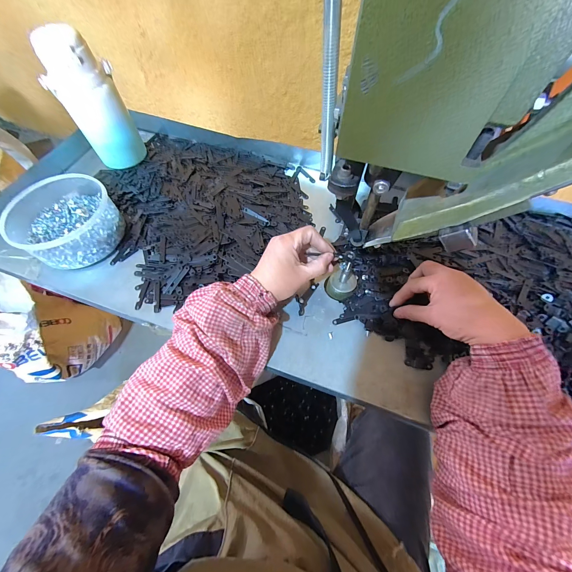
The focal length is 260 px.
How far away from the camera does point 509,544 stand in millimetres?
226

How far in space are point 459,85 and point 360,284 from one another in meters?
0.28

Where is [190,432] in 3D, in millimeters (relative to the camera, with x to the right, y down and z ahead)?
(-101, 156, 271)

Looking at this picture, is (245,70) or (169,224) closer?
(169,224)

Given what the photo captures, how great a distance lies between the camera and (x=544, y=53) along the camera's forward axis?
12.1cm

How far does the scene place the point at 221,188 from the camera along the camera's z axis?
47.3 cm

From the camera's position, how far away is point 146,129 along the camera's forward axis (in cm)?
58.9

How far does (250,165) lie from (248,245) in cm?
20.4

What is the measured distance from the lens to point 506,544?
227 millimetres

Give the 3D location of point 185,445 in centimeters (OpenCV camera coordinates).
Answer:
(-10.6, 16.9, 27.0)

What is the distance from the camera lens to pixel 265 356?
1.089 ft

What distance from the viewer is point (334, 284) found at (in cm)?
39.0

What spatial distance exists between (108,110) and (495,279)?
68.6 cm

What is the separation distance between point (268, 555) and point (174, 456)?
0.645ft

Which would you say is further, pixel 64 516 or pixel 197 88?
pixel 197 88

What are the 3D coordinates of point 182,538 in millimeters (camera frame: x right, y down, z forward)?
(-153, 371, 372)

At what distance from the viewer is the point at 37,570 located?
0.527 ft

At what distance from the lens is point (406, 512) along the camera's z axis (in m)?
0.42

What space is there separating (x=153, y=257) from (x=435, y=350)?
0.45 meters

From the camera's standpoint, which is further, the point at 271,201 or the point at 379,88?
the point at 271,201

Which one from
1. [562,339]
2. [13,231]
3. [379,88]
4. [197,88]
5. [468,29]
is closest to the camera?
[468,29]

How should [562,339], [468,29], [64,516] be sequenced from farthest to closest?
[562,339]
[64,516]
[468,29]

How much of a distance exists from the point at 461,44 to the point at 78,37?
1.758 ft
